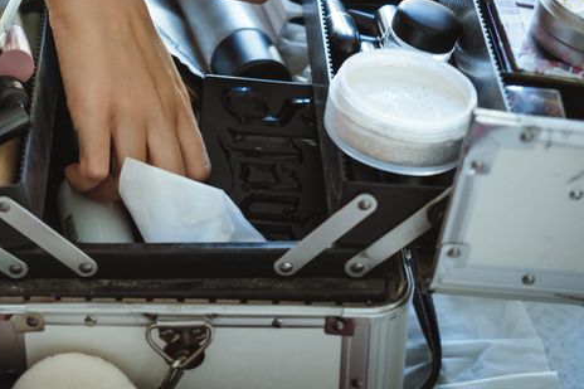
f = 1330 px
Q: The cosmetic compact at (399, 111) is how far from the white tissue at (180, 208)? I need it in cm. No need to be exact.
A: Approximately 15 cm
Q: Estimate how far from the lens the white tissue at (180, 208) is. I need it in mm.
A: Approximately 798 mm
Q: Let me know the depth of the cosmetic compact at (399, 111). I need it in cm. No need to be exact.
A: Approximately 75 cm
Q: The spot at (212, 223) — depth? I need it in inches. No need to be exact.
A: Approximately 31 in
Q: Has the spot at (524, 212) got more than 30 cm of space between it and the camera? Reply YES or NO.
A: YES
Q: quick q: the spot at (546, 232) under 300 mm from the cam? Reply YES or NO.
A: NO
